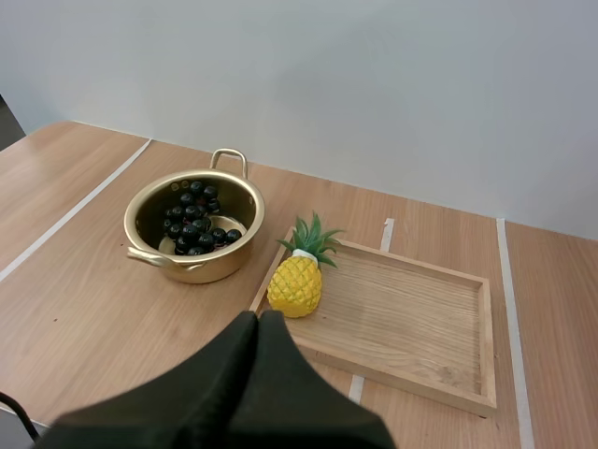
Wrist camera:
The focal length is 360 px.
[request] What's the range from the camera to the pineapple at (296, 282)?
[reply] ~378 mm
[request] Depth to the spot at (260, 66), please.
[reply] ~506 mm
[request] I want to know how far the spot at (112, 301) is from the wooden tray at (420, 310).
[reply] ~364 mm
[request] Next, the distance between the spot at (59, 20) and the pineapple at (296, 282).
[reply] ~549 mm
